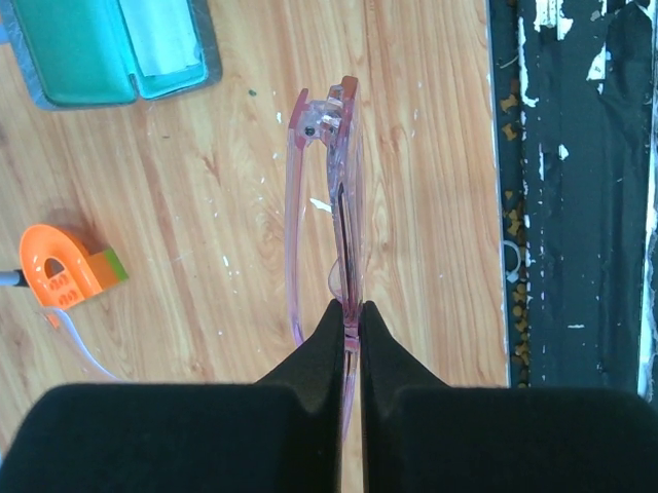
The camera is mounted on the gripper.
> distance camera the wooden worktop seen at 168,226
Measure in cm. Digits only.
37.8
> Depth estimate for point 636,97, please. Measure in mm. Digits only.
211
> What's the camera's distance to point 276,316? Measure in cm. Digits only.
35.8
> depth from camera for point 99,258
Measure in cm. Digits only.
40.3
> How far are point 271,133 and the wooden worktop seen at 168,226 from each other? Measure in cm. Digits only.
13.3
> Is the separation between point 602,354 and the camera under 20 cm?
no
